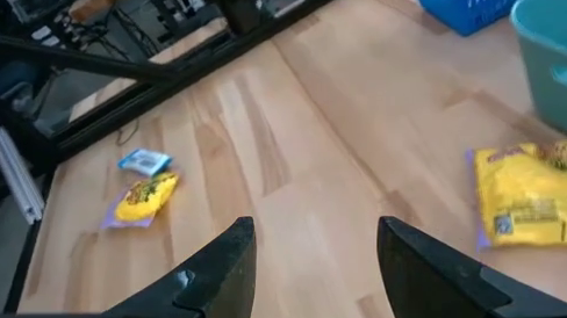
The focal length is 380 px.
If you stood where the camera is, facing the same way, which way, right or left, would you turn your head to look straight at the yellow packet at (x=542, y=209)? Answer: right
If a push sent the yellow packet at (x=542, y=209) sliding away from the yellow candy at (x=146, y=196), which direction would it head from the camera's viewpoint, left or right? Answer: right
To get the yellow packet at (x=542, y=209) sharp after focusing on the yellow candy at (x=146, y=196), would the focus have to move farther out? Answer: no
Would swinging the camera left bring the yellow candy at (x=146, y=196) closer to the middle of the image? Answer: yes
